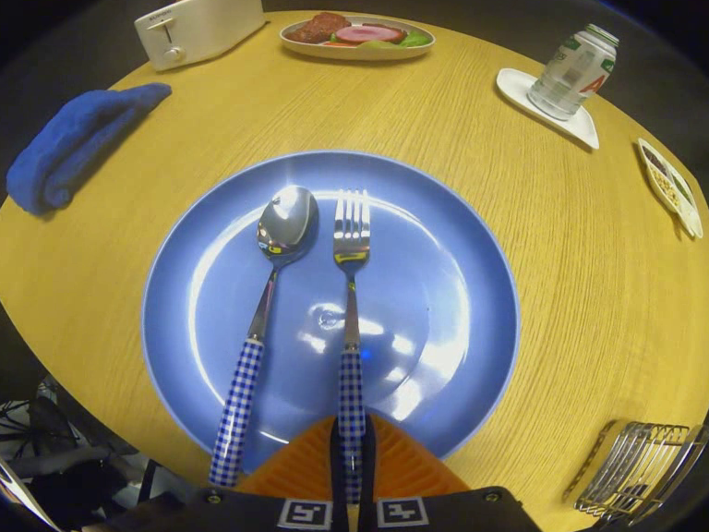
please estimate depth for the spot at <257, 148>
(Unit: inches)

The spot at <257, 148> appears at a camera distance of 8.7 in.

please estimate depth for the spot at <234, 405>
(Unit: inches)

The spot at <234, 405> appears at a camera distance of 4.7 in.

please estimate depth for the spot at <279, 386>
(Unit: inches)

The spot at <279, 386> appears at a camera distance of 5.9 in.

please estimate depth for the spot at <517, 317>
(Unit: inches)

The spot at <517, 317> appears at a camera distance of 5.5 in.

